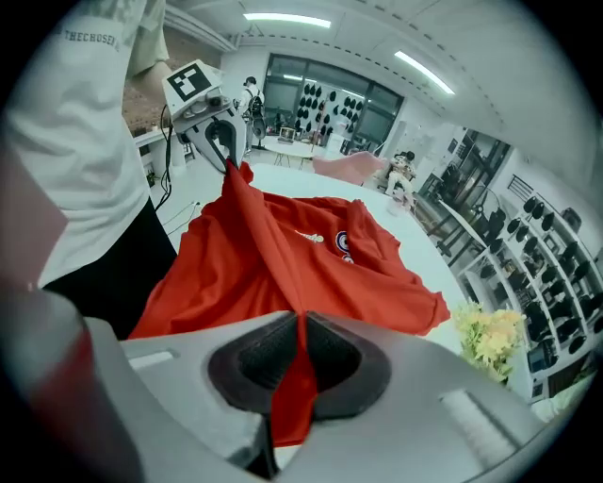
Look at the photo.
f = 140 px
Q: Is pixel (402, 137) in excess of 6 meters from the lens? (Y/N)
A: N.
Q: Is pixel (378, 215) in excess of 0.8 meters from the lens? (Y/N)
A: N.
Q: Is pixel (181, 159) in excess of 0.8 meters from the lens? (Y/N)
A: Y.
Q: Is pixel (374, 121) in excess of 2 meters from the lens? (Y/N)
A: Y.
Q: Is pixel (178, 162) in excess of 1 meter from the lens? (Y/N)
A: Y.
